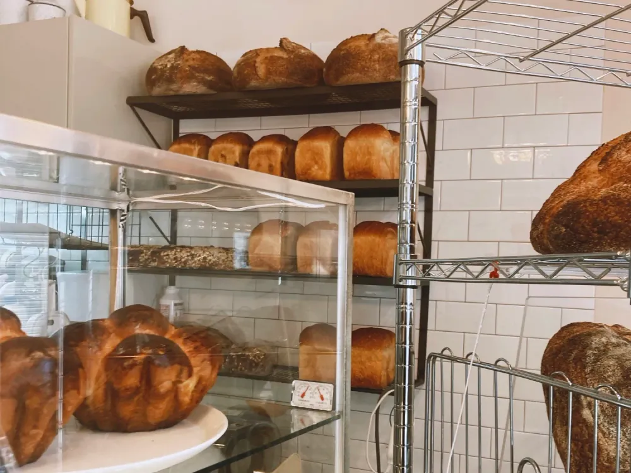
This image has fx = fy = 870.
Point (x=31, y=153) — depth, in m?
~1.17 m
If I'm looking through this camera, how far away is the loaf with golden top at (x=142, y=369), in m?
~1.27 m
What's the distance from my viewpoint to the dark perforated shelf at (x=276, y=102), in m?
~2.13 m
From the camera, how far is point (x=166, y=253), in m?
~1.33 m
